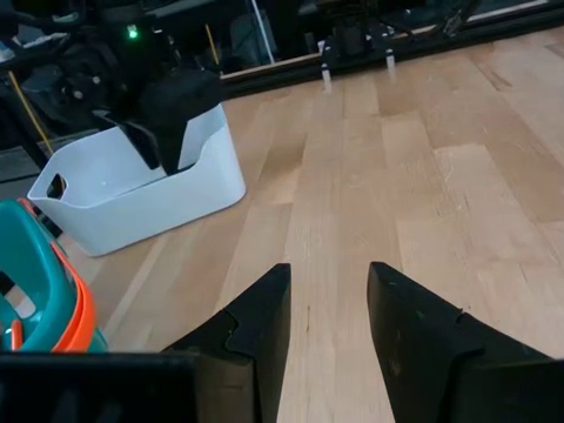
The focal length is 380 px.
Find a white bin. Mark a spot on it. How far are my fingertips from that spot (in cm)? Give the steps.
Where the fingertips would meet: at (332, 282), depth ≈ 11.0 cm
White bin: at (122, 203), depth ≈ 35.5 cm
Forward = object depth - fingertip depth = 35.5 - 11.0 = 24.5 cm
Right of the fingertips ≈ -17.3 cm
Down from the fingertips ≈ -3.0 cm
Straight-line distance = √(forward² + right² + down²) = √(24.5² + (-17.3)² + (-3.0)²) = 30.1 cm
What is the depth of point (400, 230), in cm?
30.3
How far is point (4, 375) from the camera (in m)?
0.035
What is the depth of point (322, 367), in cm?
22.6
